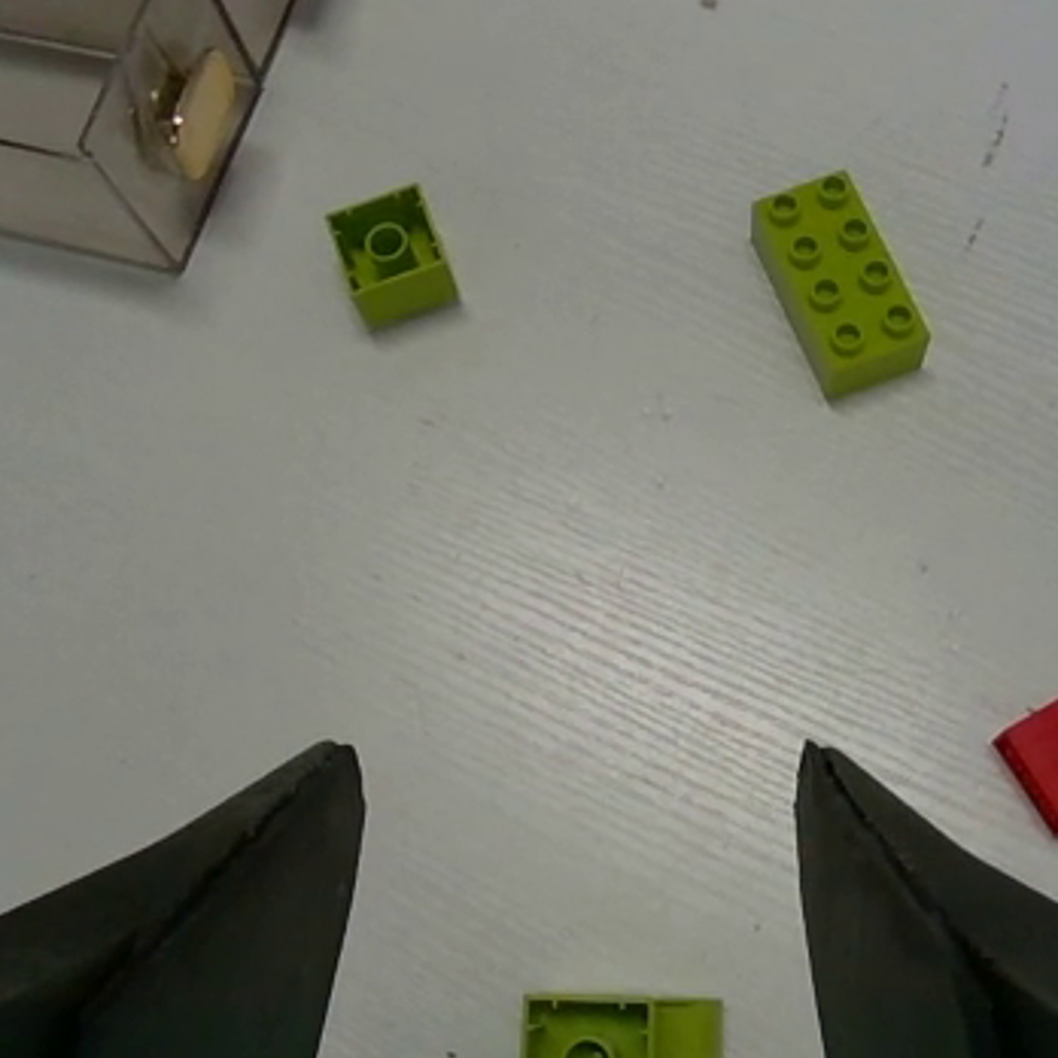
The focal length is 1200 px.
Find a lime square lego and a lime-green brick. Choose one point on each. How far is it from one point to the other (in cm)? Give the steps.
Lime square lego: at (399, 275), depth ≈ 37.7 cm
Lime-green brick: at (825, 256), depth ≈ 35.8 cm
Offset in the image plane ≈ 13.2 cm
Depth offset = 37.7 - 35.8 = 1.9 cm
Total distance = √(offset in the image plane² + depth offset²) = √(13.2² + 1.9²) = 13.3 cm
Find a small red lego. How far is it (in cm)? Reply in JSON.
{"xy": [1041, 746], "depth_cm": 31.9}
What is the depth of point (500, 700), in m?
0.35
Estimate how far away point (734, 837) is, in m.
0.33
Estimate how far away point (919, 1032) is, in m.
0.09
